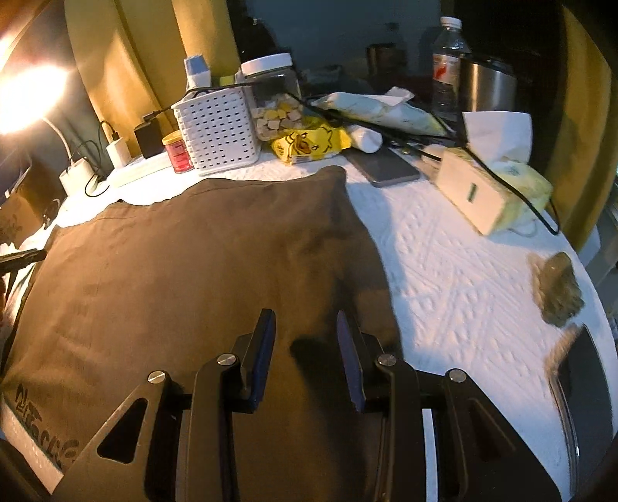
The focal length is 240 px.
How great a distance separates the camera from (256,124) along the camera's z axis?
0.890 feet

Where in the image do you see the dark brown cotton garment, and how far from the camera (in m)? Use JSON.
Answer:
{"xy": [201, 278], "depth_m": 0.170}

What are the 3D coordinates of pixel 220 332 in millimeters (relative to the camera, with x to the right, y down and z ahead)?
(-55, 52, 141)

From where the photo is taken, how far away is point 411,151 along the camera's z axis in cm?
27.9

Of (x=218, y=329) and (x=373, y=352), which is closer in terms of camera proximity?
(x=373, y=352)

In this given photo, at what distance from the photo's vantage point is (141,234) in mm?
224

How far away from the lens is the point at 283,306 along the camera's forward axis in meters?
0.146

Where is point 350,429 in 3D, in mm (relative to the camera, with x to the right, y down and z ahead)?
(23, 91, 97)

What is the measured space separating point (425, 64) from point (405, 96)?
36.3cm

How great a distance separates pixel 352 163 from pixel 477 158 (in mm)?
150

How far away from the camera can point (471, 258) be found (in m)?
0.164

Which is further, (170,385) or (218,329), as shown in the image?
(218,329)

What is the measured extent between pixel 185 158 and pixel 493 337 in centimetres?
42.0

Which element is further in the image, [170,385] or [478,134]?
[478,134]

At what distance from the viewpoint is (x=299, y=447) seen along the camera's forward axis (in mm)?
92

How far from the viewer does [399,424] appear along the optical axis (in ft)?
0.155

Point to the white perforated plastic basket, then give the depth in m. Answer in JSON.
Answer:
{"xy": [218, 131], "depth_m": 0.261}

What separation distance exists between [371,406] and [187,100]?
0.331 m

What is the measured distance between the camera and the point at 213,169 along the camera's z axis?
0.301m
